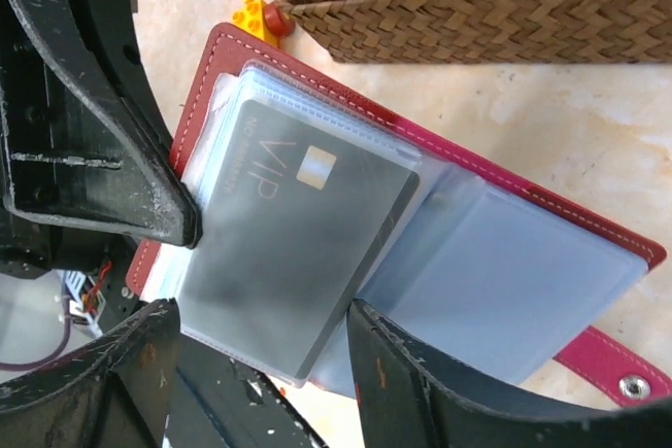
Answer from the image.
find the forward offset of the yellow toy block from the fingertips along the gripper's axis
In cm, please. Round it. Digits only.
30

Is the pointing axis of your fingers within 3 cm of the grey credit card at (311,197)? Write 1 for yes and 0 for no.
0

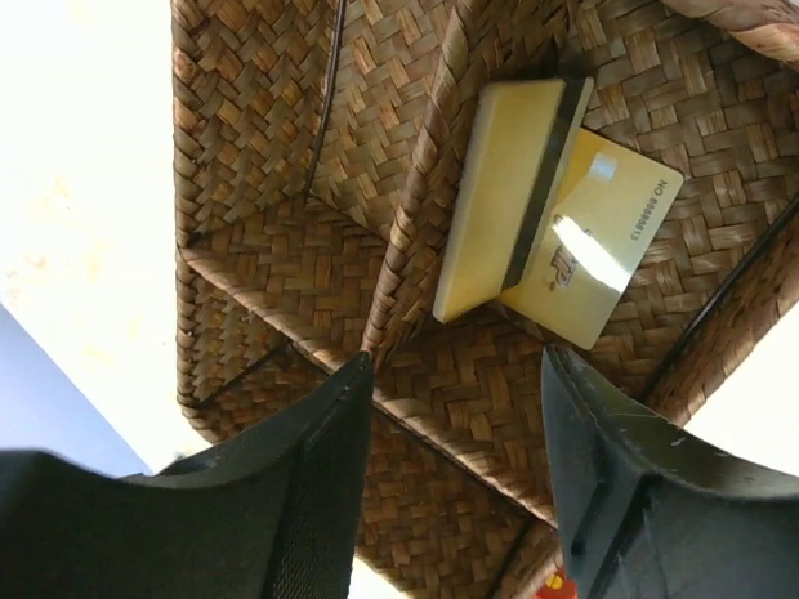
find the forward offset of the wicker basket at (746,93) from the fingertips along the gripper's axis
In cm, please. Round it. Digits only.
8

